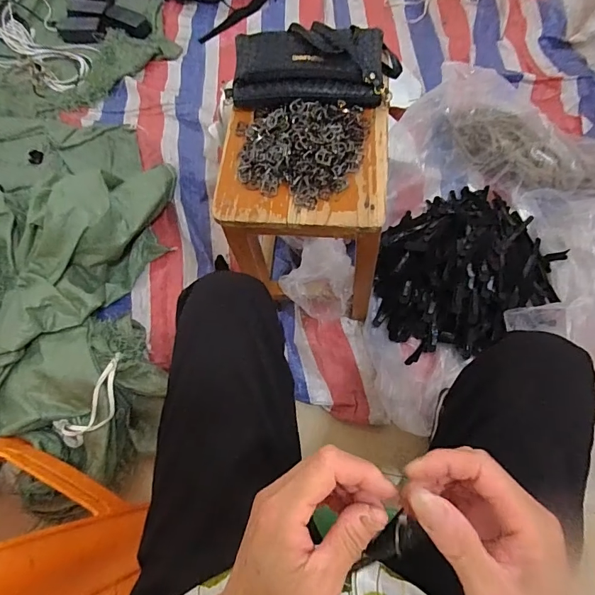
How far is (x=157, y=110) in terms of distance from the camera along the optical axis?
1110 millimetres

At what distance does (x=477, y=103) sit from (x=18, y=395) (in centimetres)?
110.3

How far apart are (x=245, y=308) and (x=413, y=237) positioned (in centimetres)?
54.7

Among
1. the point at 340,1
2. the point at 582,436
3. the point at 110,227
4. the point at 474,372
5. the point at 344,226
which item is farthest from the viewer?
the point at 340,1

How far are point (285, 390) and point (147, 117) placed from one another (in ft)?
3.180

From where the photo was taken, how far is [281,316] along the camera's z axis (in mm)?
830

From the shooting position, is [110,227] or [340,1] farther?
[340,1]

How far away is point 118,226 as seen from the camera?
0.840 m

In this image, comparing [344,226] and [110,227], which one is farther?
[110,227]

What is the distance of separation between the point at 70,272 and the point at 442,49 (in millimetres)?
1098

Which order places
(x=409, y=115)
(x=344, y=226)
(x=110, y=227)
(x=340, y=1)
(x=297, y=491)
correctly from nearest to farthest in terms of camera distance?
(x=297, y=491)
(x=344, y=226)
(x=110, y=227)
(x=409, y=115)
(x=340, y=1)

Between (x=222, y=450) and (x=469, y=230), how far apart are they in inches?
26.65

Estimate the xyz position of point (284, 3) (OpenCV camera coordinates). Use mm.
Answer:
(-41, -912, 1248)

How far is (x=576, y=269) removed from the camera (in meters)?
0.769

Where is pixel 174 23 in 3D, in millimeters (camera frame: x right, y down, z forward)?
(-384, -856, 1260)

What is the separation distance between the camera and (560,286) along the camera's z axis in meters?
0.785

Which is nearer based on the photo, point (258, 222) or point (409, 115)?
point (258, 222)

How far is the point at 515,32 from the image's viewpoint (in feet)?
3.688

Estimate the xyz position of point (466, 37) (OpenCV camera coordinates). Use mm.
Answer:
(478, -731, 1128)

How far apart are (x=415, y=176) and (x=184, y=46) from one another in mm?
861

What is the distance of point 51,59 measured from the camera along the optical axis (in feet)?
4.019

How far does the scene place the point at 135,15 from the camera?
124.7cm

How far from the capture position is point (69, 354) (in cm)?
75.3
